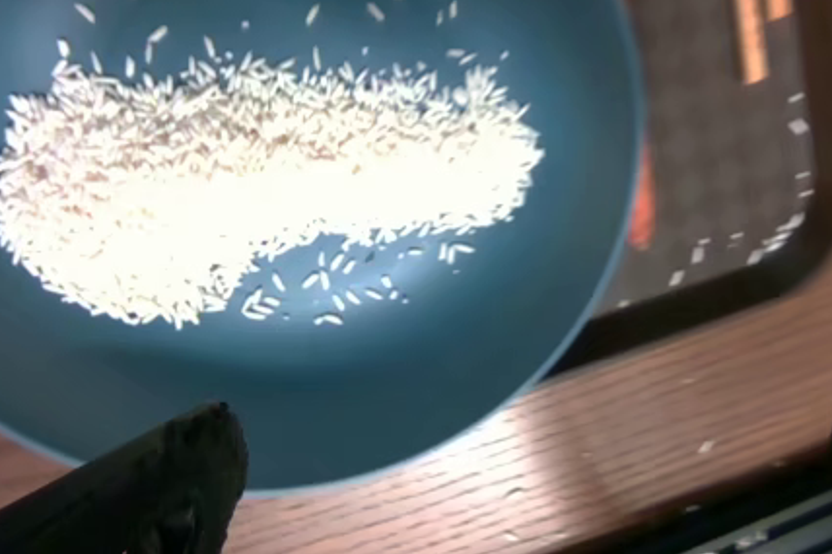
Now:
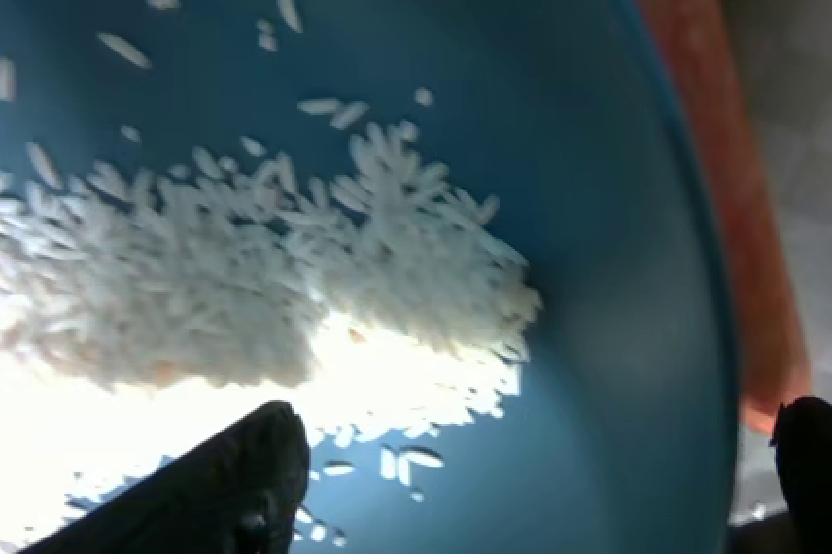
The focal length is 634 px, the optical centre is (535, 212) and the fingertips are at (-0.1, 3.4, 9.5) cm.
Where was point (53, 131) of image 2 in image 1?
[328, 43]
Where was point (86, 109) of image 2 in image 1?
[348, 36]
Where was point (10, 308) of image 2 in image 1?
[283, 125]
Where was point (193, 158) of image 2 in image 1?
[392, 67]
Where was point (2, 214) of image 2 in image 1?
[286, 79]
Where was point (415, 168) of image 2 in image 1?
[492, 88]
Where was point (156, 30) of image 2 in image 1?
[390, 6]
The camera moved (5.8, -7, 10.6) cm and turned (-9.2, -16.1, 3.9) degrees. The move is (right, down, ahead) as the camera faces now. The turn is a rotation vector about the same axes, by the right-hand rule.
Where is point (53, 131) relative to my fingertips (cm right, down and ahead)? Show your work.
Match in image 1: (328, 43)
Lens distortion: small
Corrected for the turn = (328, 43) rotated by (9.2, 16.1, -3.9) degrees = (493, -51)
Shift in x = 493 - 53 = 440 px
Pixels from centre = 493 - 535 = -42 px
Depth = (focal length × move right - pixels from centre × move ahead) / shift = (634 × 5.8 - (-42) × 10.6) / 440 = (3677.2 - (-445.2)) / 440 = 4122.4 / 440 = 9.4 cm
Right of the camera = (x - centre x) × depth / focal length = (53 - 535) × 9.4 / 634 = -7.1 cm
Down from the camera = (y - centre y) × depth / focal length = (131 - 212) × 9.4 / 634 = -1.2 cm
From the fingertips = (right, down, depth) - fingertips = (-7.1, -1.2, 9.4) - (-0.1, 3.4, 9.5) = (-7.0, -4.6, -0.1) cm
Would the fingertips close on that exact spot? no
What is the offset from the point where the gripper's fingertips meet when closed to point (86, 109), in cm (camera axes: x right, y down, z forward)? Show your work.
Match in image 1: (348, 36)
Lens distortion: small
Corrected for the turn = (348, 36) rotated by (9.2, 16.1, -3.9) degrees = (511, -62)
Shift in x = 511 - 86 = 425 px
Pixels from centre = 511 - 535 = -24 px
Depth = (focal length × move right - pixels from centre × move ahead) / shift = (634 × 5.8 - (-24) × 10.6) / 425 = (3677.2 - (-254.4)) / 425 = 3931.6 / 425 = 9.3 cm
Right of the camera = (x - centre x) × depth / focal length = (86 - 535) × 9.3 / 634 = -6.6 cm
Down from the camera = (y - centre y) × depth / focal length = (109 - 212) × 9.3 / 634 = -1.5 cm
From the fingertips = (right, down, depth) - fingertips = (-6.6, -1.5, 9.3) - (-0.1, 3.4, 9.5) = (-6.5, -4.9, -0.2) cm
Would the fingertips close on that exact spot? no
